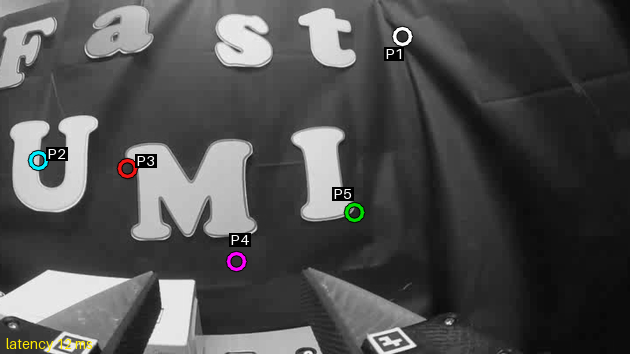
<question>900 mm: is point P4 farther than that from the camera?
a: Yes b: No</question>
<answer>b</answer>
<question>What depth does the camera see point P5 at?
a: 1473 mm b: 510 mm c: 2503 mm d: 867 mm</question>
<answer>d</answer>
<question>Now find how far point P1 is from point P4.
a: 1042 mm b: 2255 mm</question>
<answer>a</answer>
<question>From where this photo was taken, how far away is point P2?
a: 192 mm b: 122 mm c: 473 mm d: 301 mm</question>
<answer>c</answer>
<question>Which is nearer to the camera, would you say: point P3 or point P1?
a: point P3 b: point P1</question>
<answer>a</answer>
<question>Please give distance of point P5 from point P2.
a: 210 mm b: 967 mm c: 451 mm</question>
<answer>b</answer>
